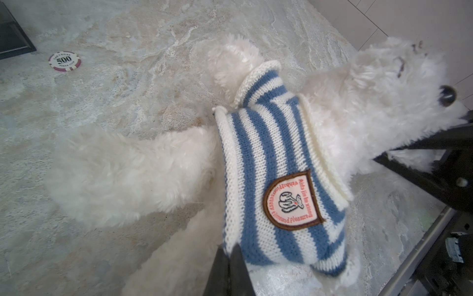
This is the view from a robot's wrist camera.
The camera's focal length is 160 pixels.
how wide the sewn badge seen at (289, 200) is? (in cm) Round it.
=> 3 cm
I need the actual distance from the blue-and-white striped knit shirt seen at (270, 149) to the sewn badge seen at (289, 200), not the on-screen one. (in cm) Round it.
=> 3 cm
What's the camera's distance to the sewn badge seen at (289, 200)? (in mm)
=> 103 mm
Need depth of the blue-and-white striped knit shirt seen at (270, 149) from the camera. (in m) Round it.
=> 0.11 m
